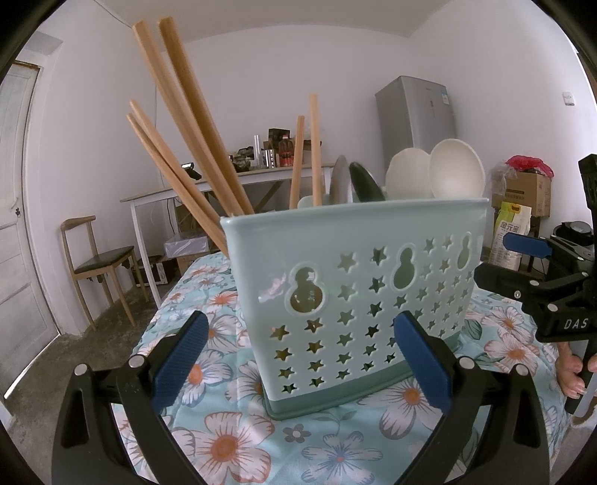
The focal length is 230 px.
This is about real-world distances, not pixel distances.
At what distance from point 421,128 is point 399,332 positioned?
7.064 feet

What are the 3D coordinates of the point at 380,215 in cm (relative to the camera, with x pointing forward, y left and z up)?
(10.4, -3.9, 1.8)

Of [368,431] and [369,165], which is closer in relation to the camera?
[368,431]

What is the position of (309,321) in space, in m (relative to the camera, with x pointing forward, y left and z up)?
(0.114, -0.005, -0.035)

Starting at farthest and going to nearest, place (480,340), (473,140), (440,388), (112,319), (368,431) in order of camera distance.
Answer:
(473,140) → (112,319) → (480,340) → (368,431) → (440,388)

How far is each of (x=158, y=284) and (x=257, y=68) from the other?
2315 millimetres

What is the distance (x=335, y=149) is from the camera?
7.007 feet

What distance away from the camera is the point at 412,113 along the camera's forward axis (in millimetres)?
1559

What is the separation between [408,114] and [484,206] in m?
2.039

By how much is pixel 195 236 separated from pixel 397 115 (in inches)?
78.42

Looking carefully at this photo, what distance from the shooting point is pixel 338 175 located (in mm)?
131

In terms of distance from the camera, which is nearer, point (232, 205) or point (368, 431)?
point (232, 205)

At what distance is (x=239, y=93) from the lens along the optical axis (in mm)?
1907

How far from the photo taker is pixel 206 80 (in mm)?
1821

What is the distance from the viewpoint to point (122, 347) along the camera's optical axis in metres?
0.888

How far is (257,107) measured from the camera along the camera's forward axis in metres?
1.966

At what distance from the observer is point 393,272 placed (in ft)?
0.382

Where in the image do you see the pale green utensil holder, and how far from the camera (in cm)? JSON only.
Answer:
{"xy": [358, 284], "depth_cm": 11.3}
